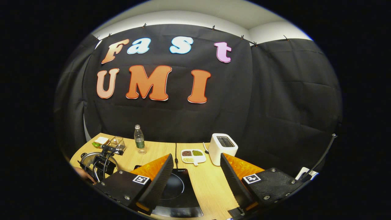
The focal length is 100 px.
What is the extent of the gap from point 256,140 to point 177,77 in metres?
0.839

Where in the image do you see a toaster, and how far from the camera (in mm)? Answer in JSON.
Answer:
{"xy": [224, 147], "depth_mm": 430}

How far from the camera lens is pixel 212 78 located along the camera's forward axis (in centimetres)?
67.2

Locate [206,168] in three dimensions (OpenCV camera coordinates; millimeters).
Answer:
(59, 345, 447)

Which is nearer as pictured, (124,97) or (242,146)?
(124,97)

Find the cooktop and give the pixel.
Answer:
(179, 189)

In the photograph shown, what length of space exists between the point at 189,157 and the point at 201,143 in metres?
0.234

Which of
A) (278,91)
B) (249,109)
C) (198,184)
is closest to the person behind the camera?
(198,184)

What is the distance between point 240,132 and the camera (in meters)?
0.831

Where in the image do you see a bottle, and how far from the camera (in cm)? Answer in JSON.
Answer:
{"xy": [139, 141], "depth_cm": 49.8}

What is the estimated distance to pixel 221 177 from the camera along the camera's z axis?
0.375 m

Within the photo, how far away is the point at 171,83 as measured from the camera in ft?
2.036

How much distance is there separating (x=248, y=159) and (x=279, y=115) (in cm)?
51.3

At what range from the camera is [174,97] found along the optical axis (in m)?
0.646

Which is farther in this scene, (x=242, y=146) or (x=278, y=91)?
(x=242, y=146)

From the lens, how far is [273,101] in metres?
0.584

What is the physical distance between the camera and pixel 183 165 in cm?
45.5

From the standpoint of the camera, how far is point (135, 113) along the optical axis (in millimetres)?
610

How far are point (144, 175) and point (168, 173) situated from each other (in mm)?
41

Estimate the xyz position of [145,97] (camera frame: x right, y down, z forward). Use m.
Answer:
(-0.350, -0.116, 0.597)
